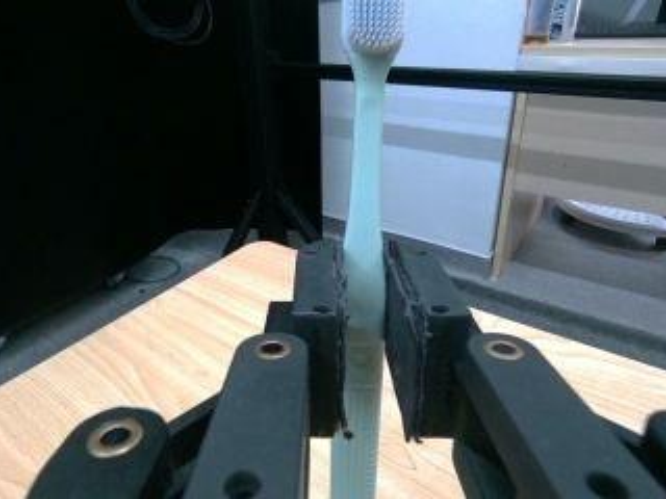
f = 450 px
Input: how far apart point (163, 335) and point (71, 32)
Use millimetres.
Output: 1110 mm
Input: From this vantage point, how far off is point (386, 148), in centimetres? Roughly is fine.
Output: 154 cm
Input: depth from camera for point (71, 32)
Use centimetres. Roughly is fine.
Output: 116 cm
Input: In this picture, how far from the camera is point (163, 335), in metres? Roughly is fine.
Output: 0.42 m
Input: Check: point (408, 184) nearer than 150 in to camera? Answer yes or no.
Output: Yes
